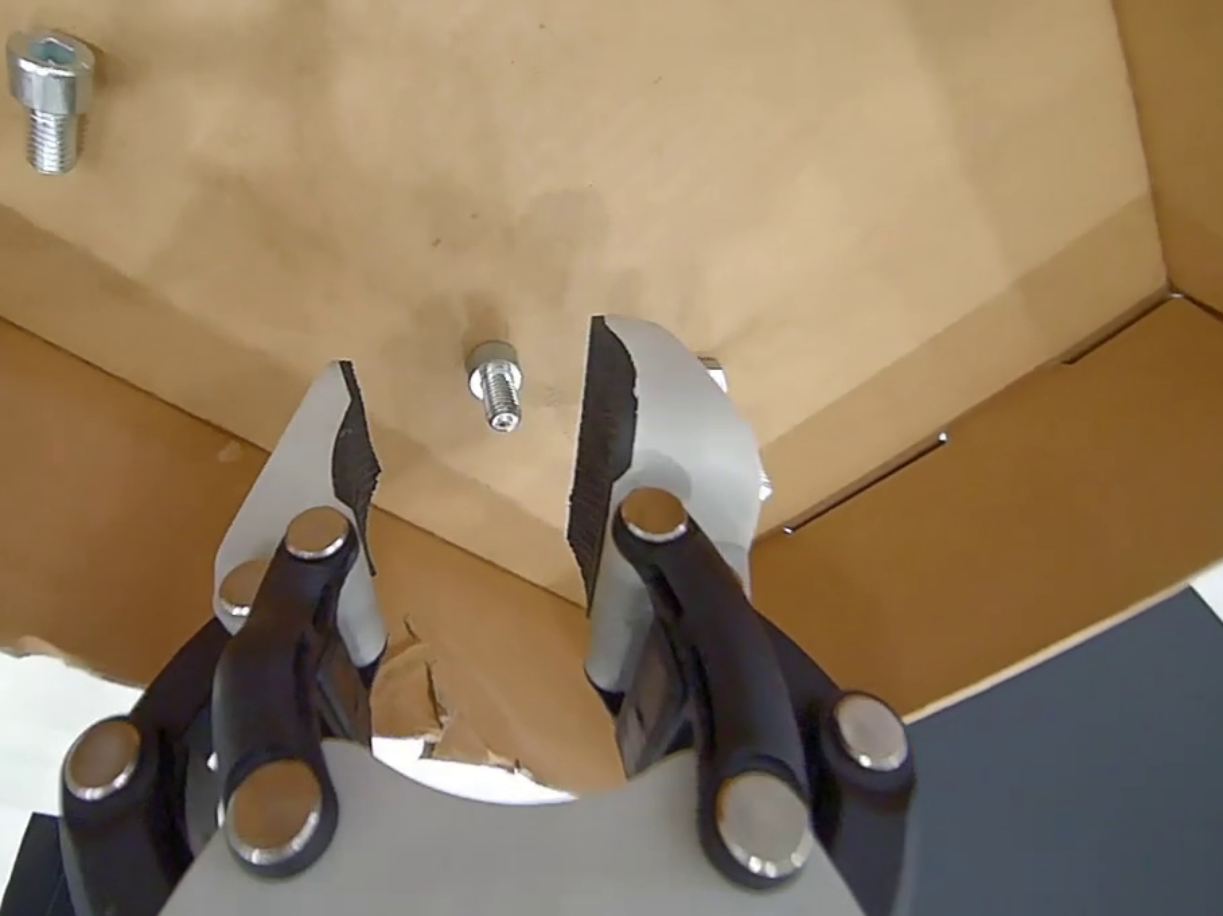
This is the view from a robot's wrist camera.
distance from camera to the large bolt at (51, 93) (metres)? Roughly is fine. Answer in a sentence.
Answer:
Measured from the camera, the large bolt at (51, 93) is 0.10 m away.
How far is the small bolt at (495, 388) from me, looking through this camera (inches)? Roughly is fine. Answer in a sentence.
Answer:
The estimated depth of the small bolt at (495, 388) from the camera is 6 in.
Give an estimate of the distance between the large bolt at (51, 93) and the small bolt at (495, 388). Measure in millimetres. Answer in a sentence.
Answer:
A straight line from the large bolt at (51, 93) to the small bolt at (495, 388) would be 93 mm long.
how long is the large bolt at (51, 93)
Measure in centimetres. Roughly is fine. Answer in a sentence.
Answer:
From one end to the other, the large bolt at (51, 93) is roughly 2 cm.
